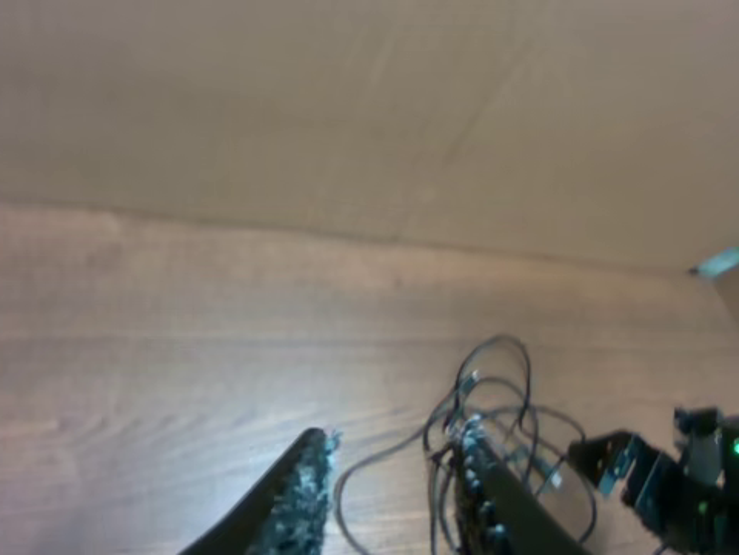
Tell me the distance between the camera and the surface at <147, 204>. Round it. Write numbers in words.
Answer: Sixty-three centimetres.
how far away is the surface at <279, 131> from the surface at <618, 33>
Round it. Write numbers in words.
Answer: Thirty-seven centimetres.
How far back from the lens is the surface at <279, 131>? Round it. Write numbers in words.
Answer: Fifty-six centimetres.
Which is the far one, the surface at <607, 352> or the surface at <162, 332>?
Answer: The surface at <607, 352>.
